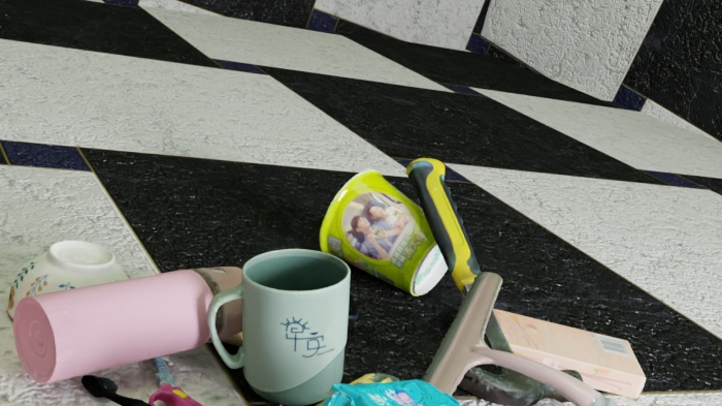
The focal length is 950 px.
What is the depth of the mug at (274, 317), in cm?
75.3
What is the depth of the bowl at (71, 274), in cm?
81.3
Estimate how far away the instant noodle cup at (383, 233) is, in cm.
104.9
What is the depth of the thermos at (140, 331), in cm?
75.5
